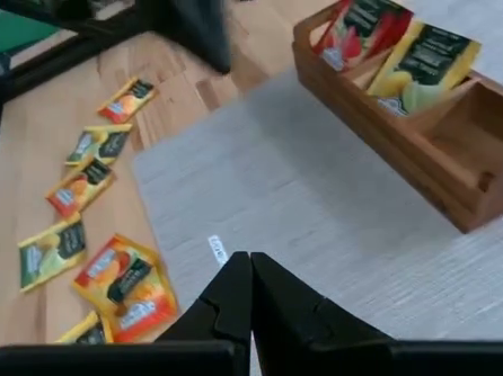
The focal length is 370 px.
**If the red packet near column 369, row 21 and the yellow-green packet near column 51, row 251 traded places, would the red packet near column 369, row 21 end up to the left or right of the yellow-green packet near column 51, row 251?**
left

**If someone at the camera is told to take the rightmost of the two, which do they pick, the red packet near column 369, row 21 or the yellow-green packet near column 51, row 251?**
the red packet

